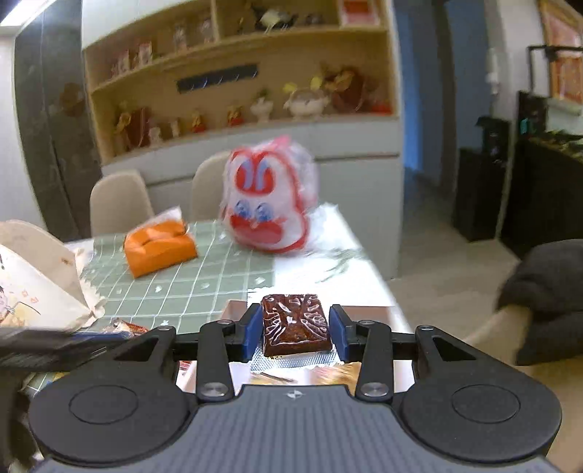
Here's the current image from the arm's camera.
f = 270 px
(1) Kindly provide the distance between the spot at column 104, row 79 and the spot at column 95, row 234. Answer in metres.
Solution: about 0.985 m
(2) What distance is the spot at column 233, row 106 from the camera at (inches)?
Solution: about 53.9 in
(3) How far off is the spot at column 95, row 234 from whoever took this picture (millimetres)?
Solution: about 1189 mm
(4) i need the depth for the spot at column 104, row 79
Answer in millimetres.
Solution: about 1142 mm
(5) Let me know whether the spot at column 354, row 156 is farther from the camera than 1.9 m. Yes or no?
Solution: no
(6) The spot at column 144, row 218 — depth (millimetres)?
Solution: about 1233 mm
